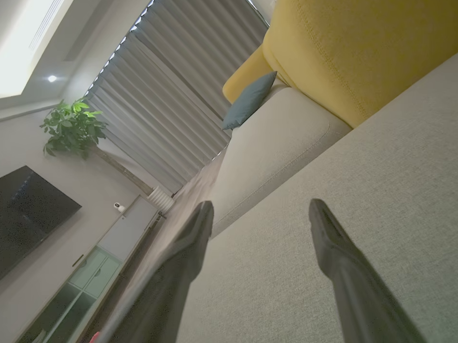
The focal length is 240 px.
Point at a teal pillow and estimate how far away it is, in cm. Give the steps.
Pixel: (245, 104)
Edges: (228, 129), (271, 72)
Size in pixels = sqrt((271 - 228)^2 + (129 - 72)^2) = 71 px
Real size: about 51.5 cm
Distance = focal length * real size / size in pixels = 240 * 51.5 / 71 = 174.1 cm
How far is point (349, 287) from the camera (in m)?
0.069
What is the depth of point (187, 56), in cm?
341.8
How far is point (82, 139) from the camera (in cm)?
318.2
